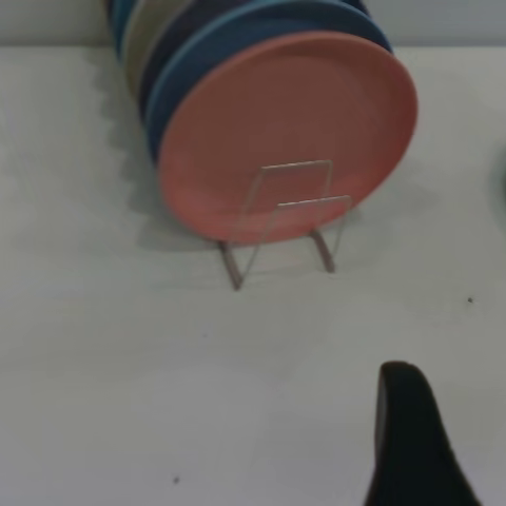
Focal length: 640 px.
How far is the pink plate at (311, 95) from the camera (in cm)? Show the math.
True size ≈ 19.6 cm
Edge pixels: (164, 197), (408, 75)
Apparent size = √((408 − 164)² + (197 − 75)²) = 273 px
Distance from the camera = focal length × true size ÷ apparent size = 640 × 19.6 ÷ 273 = 45.9 cm
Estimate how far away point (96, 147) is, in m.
0.582
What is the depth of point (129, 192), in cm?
56.1
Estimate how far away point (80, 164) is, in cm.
56.7
